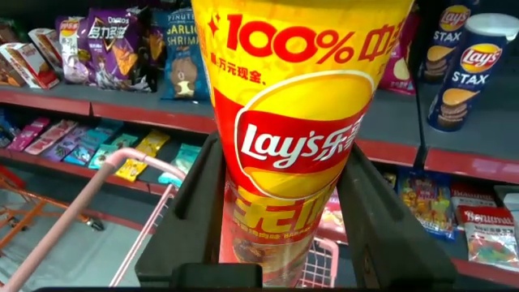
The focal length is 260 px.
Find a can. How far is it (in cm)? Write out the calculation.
Pixel: (491, 29)
Endpoints: (453, 59), (488, 81)
Apparent size = sqrt((488 - 453)^2 + (81 - 59)^2) = 41 px
Real size: about 6.7 cm
Distance from the camera = focal length * real size / apparent size = 260 * 6.7 / 41 = 42.5 cm
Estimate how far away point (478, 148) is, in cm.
46.9
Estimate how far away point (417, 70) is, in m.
0.645
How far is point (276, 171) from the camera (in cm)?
9.7
